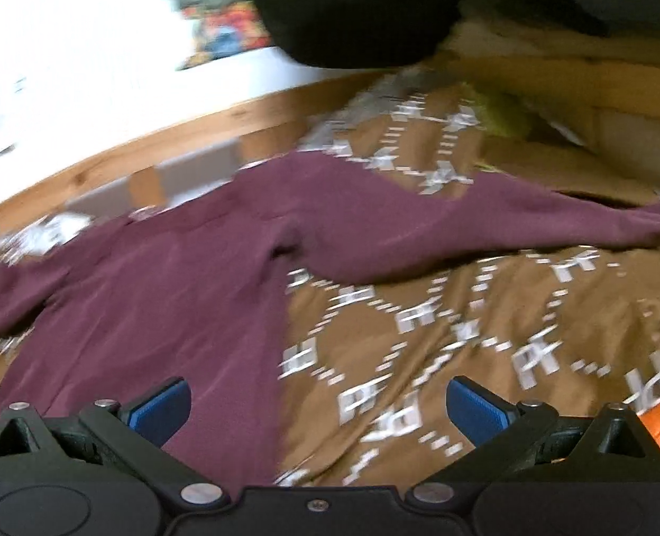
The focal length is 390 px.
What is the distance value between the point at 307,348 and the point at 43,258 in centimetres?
42.8

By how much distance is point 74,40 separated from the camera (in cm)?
51.7

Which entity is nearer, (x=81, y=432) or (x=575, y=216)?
(x=81, y=432)

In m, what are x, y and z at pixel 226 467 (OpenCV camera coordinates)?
(-0.065, 0.126, 0.223)

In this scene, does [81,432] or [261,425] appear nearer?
[81,432]

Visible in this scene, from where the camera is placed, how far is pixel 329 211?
379 mm

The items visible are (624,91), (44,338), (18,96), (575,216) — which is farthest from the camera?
(18,96)

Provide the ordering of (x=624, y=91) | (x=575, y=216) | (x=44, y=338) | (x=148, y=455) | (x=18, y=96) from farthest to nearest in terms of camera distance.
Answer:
1. (x=18, y=96)
2. (x=44, y=338)
3. (x=624, y=91)
4. (x=575, y=216)
5. (x=148, y=455)

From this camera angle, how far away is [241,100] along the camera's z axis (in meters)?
0.64

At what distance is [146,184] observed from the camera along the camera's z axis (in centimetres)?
59.4

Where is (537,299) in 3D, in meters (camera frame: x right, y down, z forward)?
(0.122, 0.017, 0.210)

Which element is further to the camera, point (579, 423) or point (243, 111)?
point (243, 111)

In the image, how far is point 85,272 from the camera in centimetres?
45.5

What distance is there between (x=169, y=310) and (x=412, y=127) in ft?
1.00

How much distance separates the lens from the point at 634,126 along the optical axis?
0.29 meters

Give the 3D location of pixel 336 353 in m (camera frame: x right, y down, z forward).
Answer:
(0.004, 0.061, 0.278)

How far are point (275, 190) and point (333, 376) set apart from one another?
0.829 ft

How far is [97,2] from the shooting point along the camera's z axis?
49.9cm

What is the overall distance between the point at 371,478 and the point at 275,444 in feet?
0.23

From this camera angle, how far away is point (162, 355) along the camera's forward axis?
12.21 inches

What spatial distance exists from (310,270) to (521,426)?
289 mm

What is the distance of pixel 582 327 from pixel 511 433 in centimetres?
14.8

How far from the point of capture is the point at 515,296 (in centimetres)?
22.3
